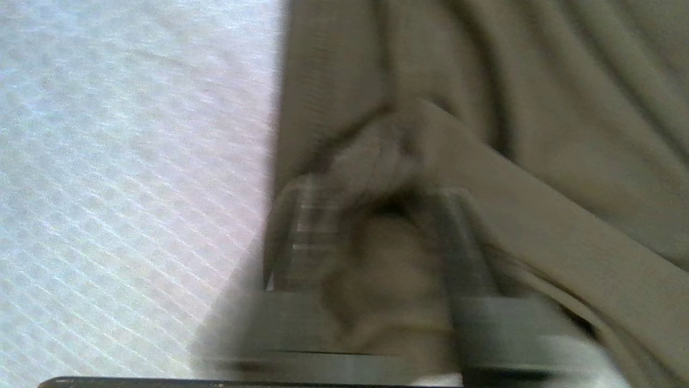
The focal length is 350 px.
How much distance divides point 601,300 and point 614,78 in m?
0.089

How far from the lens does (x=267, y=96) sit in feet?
0.477

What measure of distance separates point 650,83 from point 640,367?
115 millimetres

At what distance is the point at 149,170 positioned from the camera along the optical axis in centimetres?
14.3

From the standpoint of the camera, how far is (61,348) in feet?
0.487

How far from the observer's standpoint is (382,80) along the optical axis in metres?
0.129

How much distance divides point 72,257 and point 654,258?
0.783 ft

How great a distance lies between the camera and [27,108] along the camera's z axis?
0.141 meters

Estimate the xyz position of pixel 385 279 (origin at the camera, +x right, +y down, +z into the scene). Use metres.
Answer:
(0.015, 0.030, 0.130)

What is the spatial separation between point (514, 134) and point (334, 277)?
0.288 ft

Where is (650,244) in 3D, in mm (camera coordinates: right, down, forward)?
(127, 19, 144)

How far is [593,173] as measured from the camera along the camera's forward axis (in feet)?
0.454

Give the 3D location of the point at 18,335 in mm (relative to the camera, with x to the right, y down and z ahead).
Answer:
(-138, 58, 148)

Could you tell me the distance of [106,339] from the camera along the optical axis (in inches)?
5.84

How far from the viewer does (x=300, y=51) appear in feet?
0.435

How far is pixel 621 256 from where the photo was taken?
142 millimetres

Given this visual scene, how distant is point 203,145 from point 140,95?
0.032 metres
